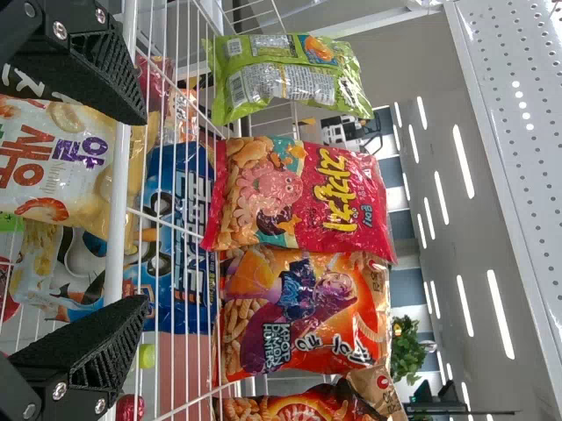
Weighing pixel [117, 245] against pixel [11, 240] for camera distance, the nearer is pixel [117, 245].
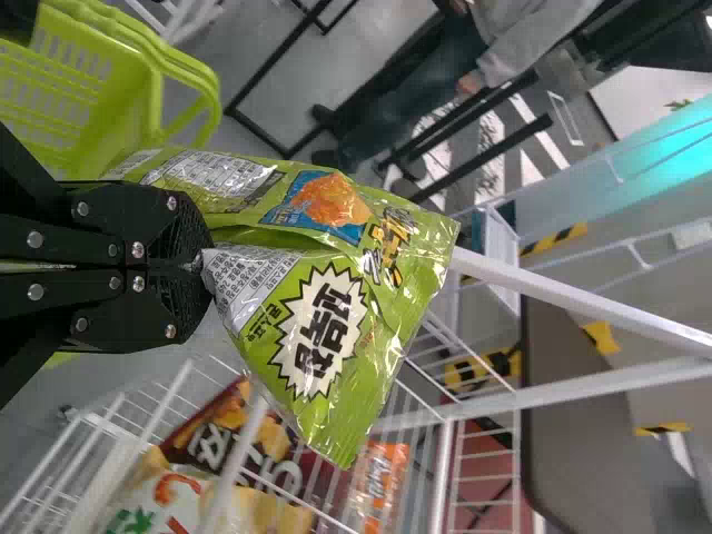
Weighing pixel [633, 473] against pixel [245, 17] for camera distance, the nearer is pixel [633, 473].
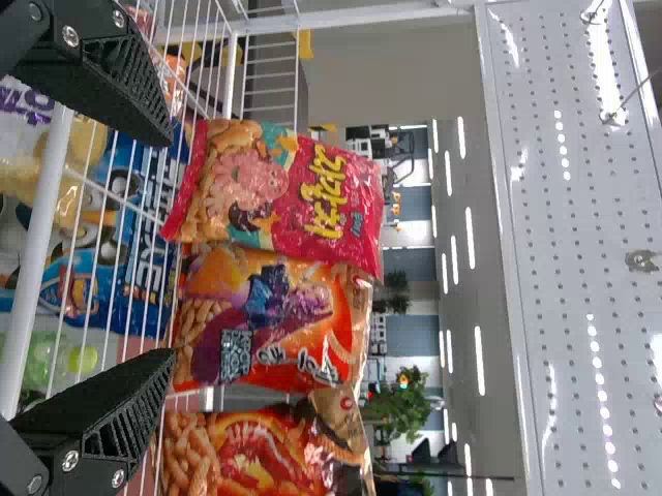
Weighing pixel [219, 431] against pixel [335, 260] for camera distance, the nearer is pixel [219, 431].
